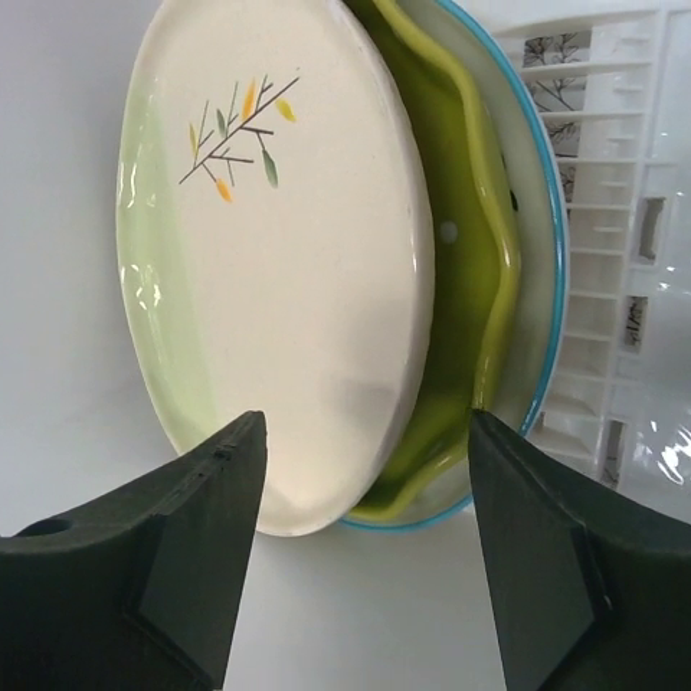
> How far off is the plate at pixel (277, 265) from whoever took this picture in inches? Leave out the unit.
7.9
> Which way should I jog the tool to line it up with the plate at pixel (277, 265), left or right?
left
